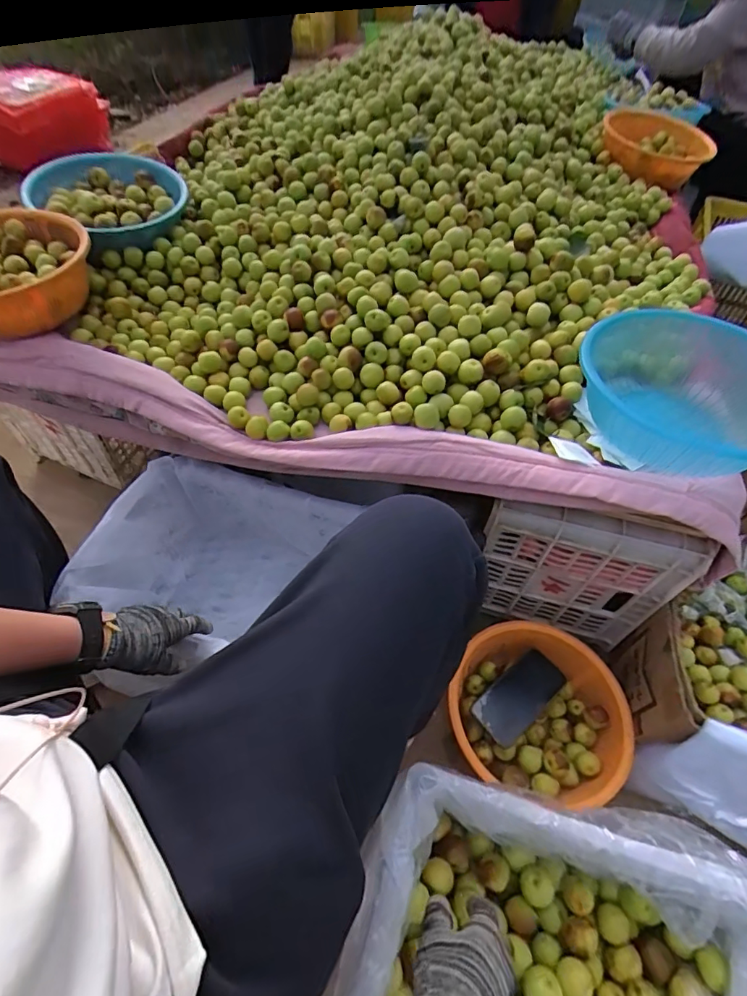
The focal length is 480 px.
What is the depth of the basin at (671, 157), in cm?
109.9
